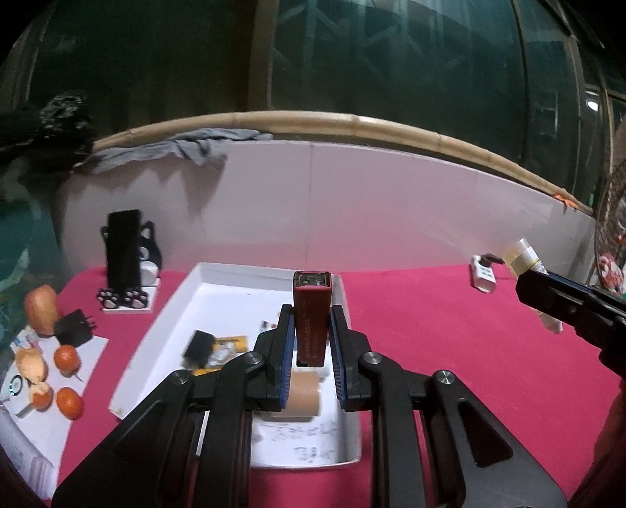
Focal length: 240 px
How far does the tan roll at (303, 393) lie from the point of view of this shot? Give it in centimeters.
19.9 cm
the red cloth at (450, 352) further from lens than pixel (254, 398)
yes
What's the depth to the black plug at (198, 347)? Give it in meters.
0.249 m
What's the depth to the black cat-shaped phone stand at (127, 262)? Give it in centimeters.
31.7 cm
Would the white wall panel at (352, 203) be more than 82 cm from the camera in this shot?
no
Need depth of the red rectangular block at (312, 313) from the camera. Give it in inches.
4.4 in
